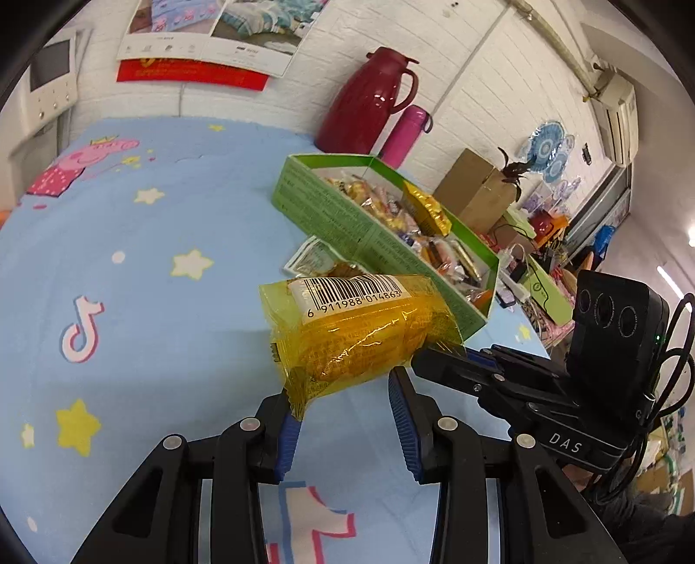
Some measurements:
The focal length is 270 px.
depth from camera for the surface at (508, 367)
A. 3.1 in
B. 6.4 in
B.

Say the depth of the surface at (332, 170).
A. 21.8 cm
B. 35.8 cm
B.

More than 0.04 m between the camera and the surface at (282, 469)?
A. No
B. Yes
B.

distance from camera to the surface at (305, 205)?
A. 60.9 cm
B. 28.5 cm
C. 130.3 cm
B.

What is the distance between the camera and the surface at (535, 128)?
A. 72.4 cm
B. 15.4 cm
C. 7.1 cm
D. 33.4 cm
A.

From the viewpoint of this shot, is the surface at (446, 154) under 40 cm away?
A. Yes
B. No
B.

